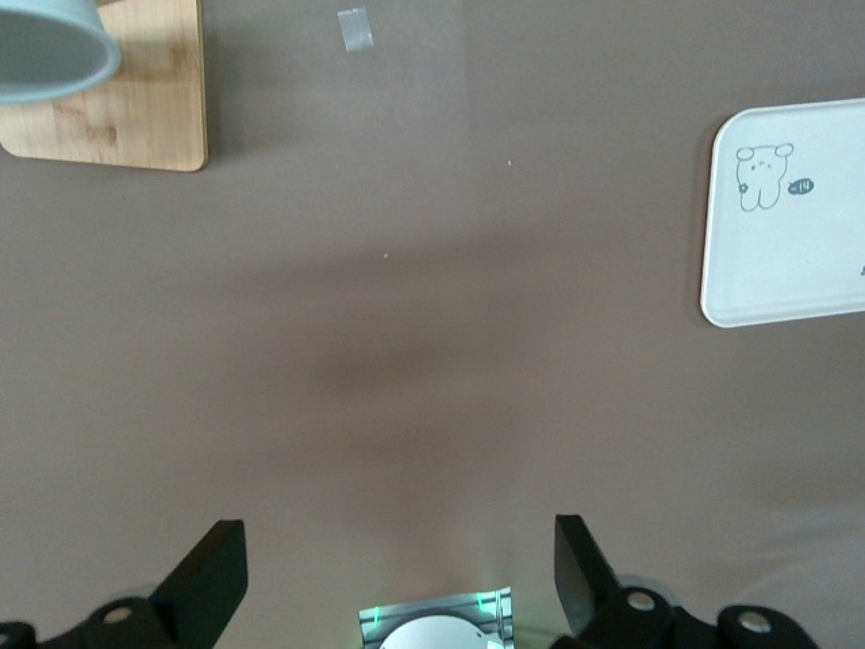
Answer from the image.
Prompt: If y increases upward from the bottom of the image, is the y of the small pale scrap at <353, 20> minus the y of the wooden block at <142, 118> negative or positive?
Response: positive

Prompt: If this photo were cut into a left photo and a right photo, which one, right or left, would the wooden block at <142, 118> mostly be missing from?
Response: right

Prompt: Would the wooden block at <142, 118> have to move leftward in the picture to reach its centre?
Response: no

Prompt: On which side of the small pale scrap at <353, 20>, right or left as the camera sees it, should a brace go so it doesn't tip when the gripper pulls it sideways?
Response: right

